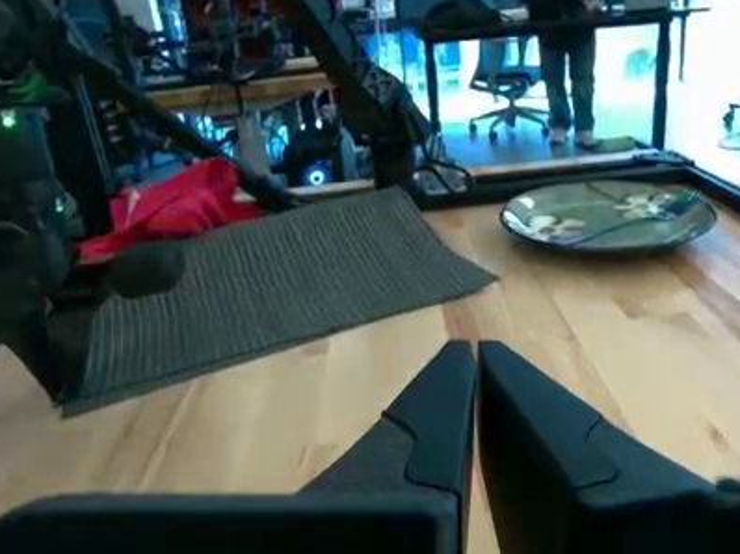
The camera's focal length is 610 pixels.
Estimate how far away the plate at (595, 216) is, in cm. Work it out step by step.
True span ~ 21.7 cm
Edges: (501, 216), (716, 216)
Span in pixels = 716 - 501 = 215 px
Distance = focal length * true span / span in pixels = 610 * 21.7 / 215 = 61.6 cm
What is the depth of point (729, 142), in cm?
397.6
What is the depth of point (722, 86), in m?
3.96
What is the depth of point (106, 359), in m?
0.48
